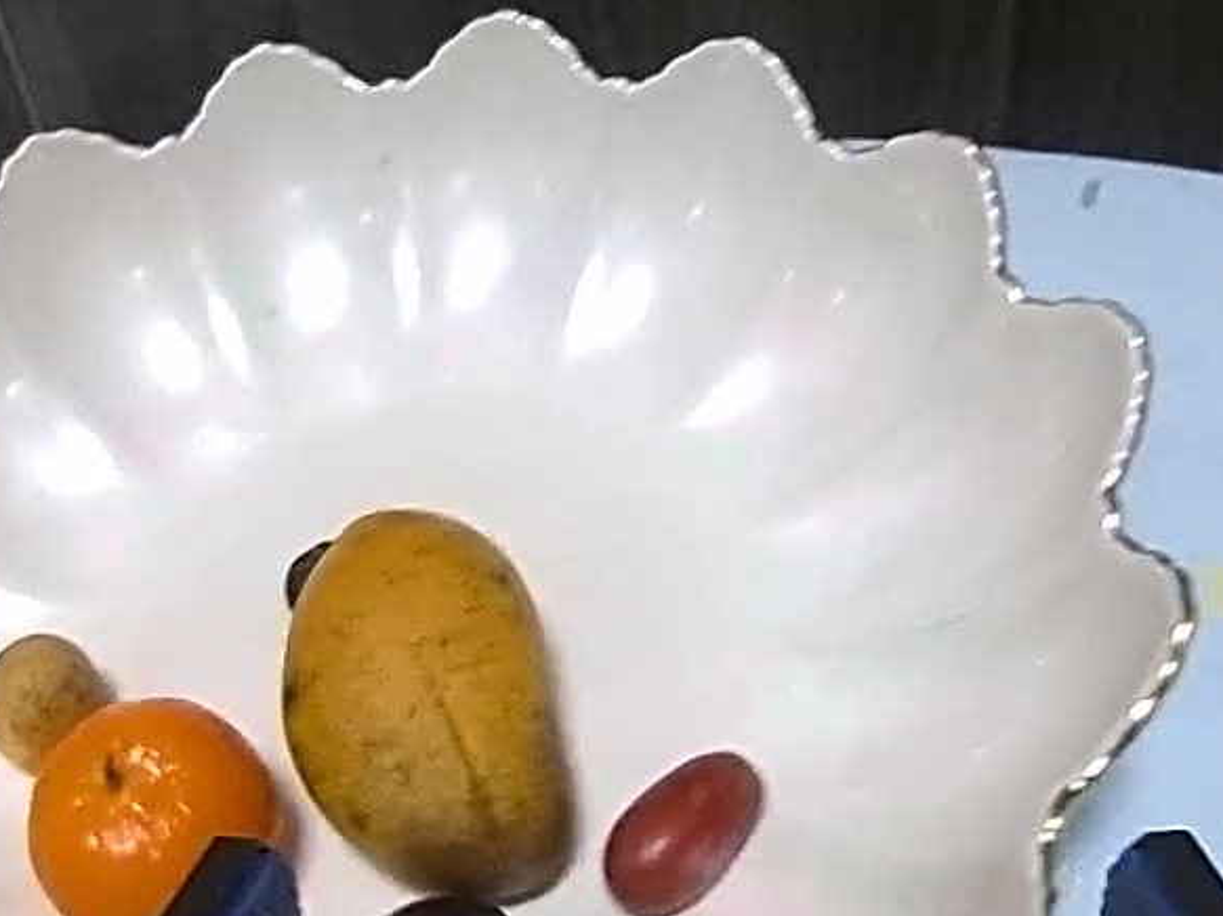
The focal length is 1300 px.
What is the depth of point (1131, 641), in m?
0.18
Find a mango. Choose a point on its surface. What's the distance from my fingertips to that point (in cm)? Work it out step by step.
Where the fingertips would meet: pixel (709, 858), depth ≈ 12.9 cm
Mango: pixel (417, 662), depth ≈ 21.4 cm
Ahead = object depth − fingertip depth = 21.4 − 12.9 = 8.5 cm
Right of the fingertips ≈ -4.8 cm
Down from the fingertips ≈ -0.9 cm
Total distance = √(ahead² + right² + down²) = √(8.5² + (-4.8)² + (-0.9)²) = 9.8 cm
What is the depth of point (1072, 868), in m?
0.22
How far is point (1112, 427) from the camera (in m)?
0.21
